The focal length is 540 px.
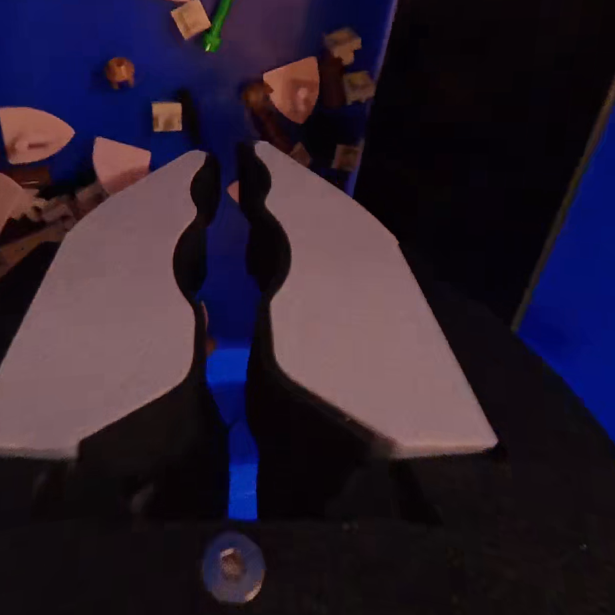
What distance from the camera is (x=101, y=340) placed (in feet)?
0.25

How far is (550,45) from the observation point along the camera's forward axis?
0.10m

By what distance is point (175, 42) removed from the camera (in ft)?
0.42

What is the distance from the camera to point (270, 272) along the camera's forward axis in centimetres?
10.0

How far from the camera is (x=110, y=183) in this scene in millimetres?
144

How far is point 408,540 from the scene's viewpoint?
0.193 ft

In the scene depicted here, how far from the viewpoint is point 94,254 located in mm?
87

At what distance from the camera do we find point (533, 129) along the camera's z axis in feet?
0.34
